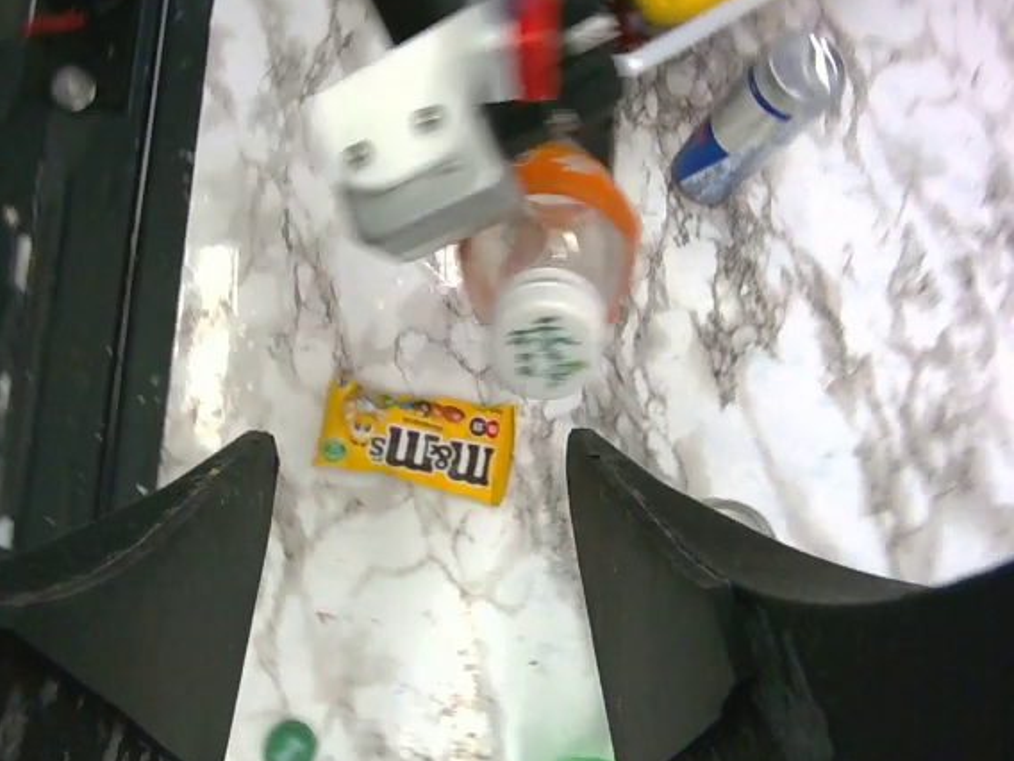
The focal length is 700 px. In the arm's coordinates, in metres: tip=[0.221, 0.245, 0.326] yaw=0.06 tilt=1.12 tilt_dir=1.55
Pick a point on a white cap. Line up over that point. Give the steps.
White cap: at (547, 334)
Going straight down, the gripper lands at: (368, 502)
Offset right in the image ≈ 0.035 m
Offset up in the image ≈ 0.030 m
Image right, in the arm's axes = (cos(yaw), sin(yaw)) = (cos(0.06), sin(0.06)) = (0.998, 0.060)
Image up, in the arm's axes = (-sin(yaw), cos(yaw)) = (-0.060, 0.998)
Move = offset right × image right + offset up × image up = 0.035 × (0.998, 0.060) + 0.030 × (-0.060, 0.998) = (0.033, 0.032) m
Goal = tip + move = (0.221, 0.245) + (0.033, 0.032) = (0.254, 0.277) m
Distance to move = √(0.033² + 0.032²) = 0.046 m
Lined up to begin with (within 0.02 m)? 0.046 ≥ 0.02, so no
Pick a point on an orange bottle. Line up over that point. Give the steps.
Orange bottle: at (547, 275)
Going straight down, the gripper lands at: (368, 502)
Offset right in the image ≈ 0.037 m
Offset up in the image ≈ 0.048 m
Image right, in the arm's axes = (cos(yaw), sin(yaw)) = (cos(0.06), sin(0.06)) = (0.998, 0.060)
Image up, in the arm's axes = (-sin(yaw), cos(yaw)) = (-0.060, 0.998)
Move = offset right × image right + offset up × image up = 0.037 × (0.998, 0.060) + 0.048 × (-0.060, 0.998) = (0.034, 0.050) m
Goal = tip + move = (0.221, 0.245) + (0.034, 0.050) = (0.255, 0.295) m
Distance to move = √(0.034² + 0.050²) = 0.060 m
Lined up to begin with (within 0.02 m)? 0.060 ≥ 0.02, so no
